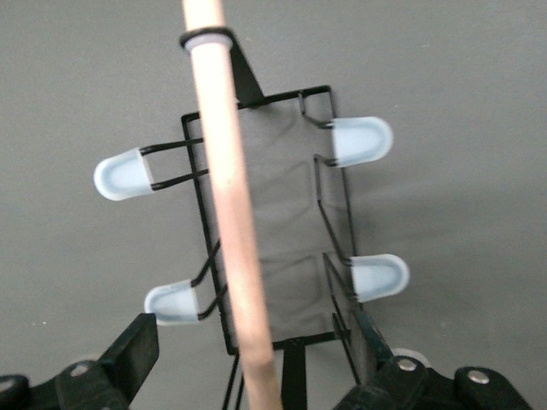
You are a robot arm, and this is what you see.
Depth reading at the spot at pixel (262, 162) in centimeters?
30 cm
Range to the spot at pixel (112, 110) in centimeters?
30 cm
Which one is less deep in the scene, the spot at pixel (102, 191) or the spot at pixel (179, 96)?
the spot at pixel (102, 191)
